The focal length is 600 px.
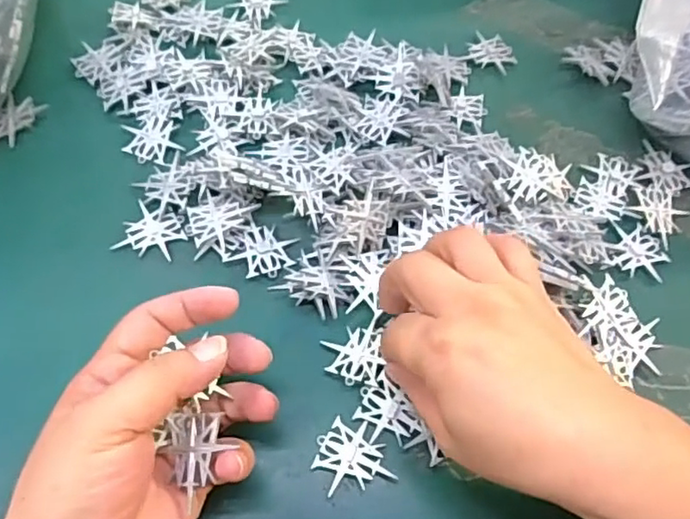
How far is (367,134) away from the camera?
0.369 meters

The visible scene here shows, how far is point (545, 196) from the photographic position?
0.348 meters

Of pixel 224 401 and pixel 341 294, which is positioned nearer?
pixel 224 401

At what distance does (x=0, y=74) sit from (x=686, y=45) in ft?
1.402

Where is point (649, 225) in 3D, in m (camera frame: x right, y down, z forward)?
(0.178, -0.020, 0.352)

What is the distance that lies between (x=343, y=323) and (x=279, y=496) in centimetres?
9.1

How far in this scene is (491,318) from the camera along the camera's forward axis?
235mm

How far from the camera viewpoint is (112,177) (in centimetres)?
35.6

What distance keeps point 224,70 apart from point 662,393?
1.037 ft

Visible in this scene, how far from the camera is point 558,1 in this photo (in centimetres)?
44.2

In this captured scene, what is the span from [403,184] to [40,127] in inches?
8.91

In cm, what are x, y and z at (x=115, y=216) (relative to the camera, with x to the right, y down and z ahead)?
(-13.1, -2.4, 34.3)

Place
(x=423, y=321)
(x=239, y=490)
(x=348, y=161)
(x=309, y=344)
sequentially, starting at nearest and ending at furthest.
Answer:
(x=423, y=321) → (x=239, y=490) → (x=309, y=344) → (x=348, y=161)

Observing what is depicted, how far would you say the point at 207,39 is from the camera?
1.325 ft

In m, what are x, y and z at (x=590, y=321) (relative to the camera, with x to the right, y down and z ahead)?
(0.128, 0.032, 0.311)

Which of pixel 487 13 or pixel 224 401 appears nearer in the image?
pixel 224 401

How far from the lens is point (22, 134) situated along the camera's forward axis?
0.366 metres

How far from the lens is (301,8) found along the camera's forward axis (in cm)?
42.8

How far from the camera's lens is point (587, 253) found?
12.69 inches

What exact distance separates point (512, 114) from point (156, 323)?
0.854ft

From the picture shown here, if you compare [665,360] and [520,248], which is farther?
[665,360]

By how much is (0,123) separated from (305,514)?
29.3 centimetres

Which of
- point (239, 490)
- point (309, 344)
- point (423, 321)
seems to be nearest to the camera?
point (423, 321)
